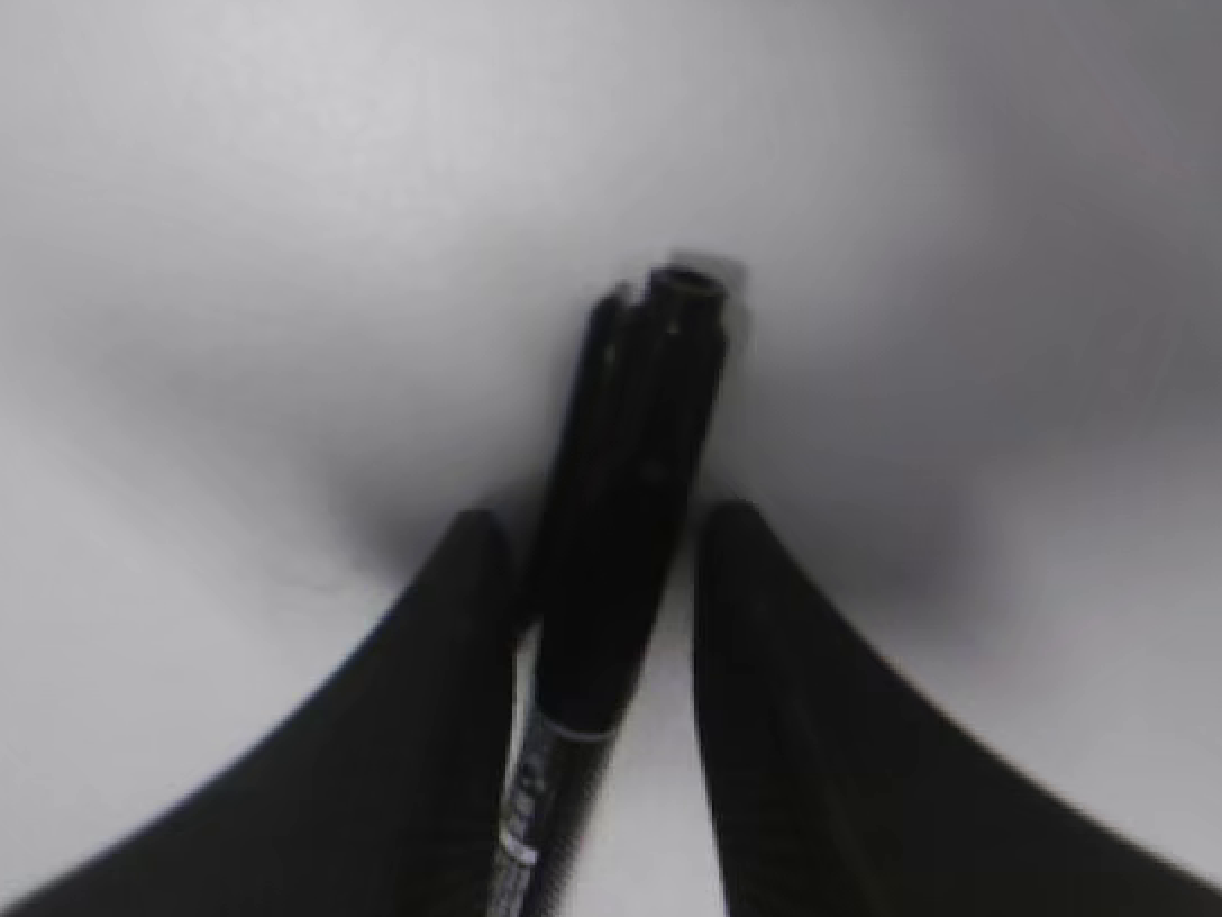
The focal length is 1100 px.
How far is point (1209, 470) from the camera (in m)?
0.112
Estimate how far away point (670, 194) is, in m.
0.103
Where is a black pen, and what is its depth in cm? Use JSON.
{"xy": [643, 398], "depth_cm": 10.1}
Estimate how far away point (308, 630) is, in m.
0.121
